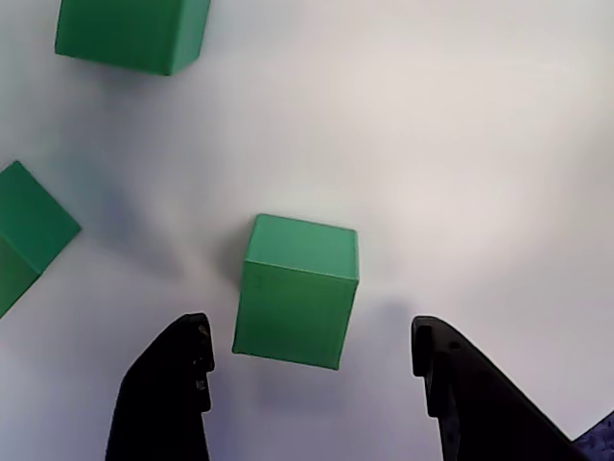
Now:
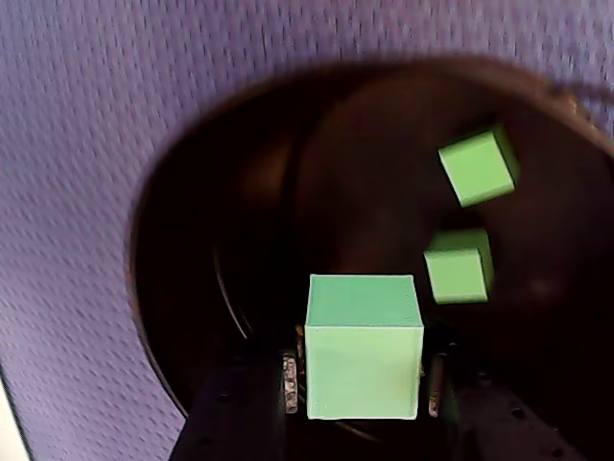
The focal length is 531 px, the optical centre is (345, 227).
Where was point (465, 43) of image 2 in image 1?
out of view
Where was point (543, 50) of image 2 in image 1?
out of view
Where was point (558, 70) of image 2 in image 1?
out of view
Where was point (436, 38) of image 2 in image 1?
out of view
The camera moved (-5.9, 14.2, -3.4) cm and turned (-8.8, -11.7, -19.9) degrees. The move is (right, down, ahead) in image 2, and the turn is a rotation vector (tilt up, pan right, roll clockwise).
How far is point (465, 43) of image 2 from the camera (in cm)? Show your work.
Same point in image 1: out of view, so can't triangulate
Depth ≈ 20.2 cm
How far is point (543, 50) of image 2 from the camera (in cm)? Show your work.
Same point in image 1: out of view, so can't triangulate
Depth ≈ 19.1 cm
